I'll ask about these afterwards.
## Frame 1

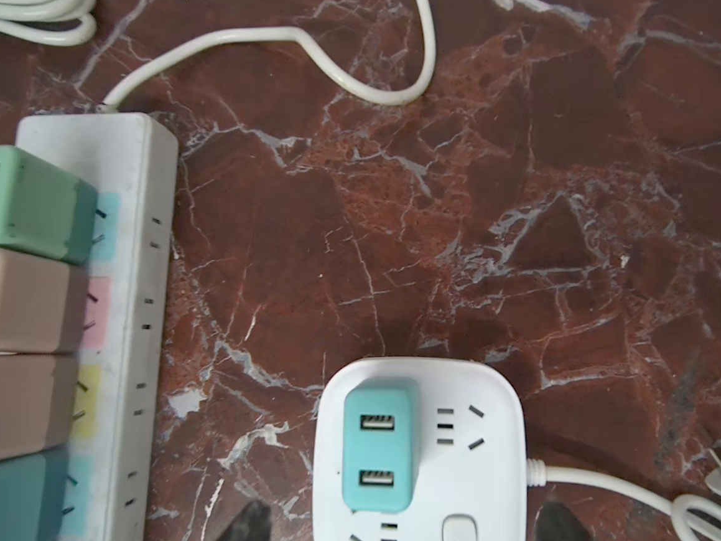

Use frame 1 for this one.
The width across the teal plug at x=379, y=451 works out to 2.7 cm.
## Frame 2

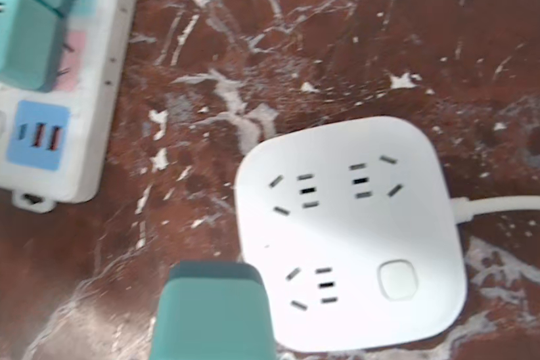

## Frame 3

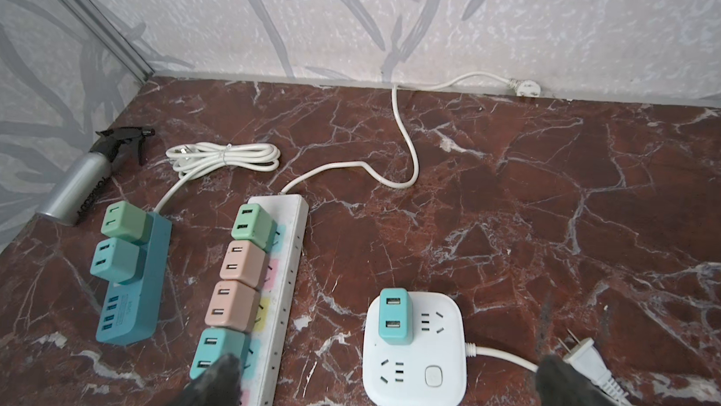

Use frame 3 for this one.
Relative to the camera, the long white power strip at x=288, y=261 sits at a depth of 35.5 cm.
